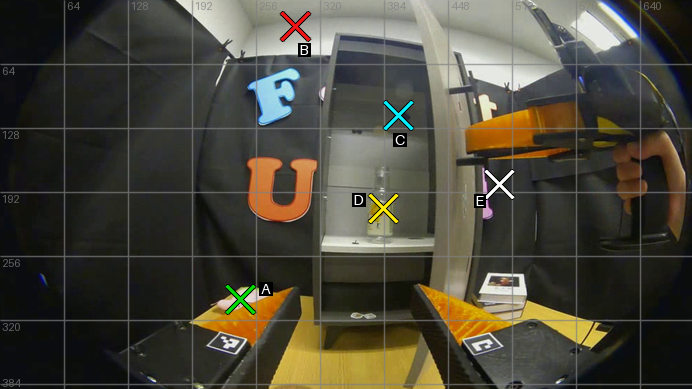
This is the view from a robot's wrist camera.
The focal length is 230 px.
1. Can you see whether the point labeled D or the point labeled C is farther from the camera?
point labeled C
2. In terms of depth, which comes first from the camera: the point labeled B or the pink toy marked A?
pink toy marked A
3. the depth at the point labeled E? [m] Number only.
0.895
